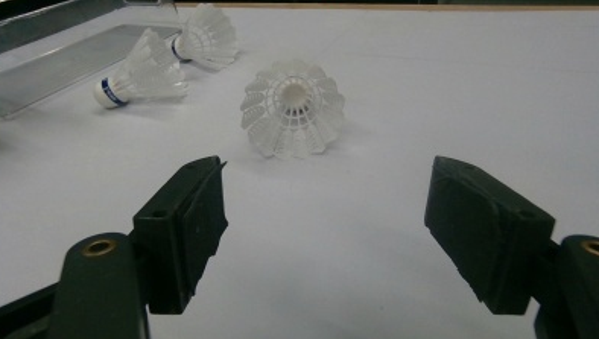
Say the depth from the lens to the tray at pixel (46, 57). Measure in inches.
It's about 12.8 in away.

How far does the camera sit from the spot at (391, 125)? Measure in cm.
Roughly 23.4 cm.

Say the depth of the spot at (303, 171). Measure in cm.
20.6 cm or so.

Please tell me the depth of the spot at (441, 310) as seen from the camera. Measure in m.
About 0.131 m from the camera.

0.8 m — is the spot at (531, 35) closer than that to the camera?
yes

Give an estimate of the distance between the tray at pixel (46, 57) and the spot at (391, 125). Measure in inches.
Straight line: 13.4 in.

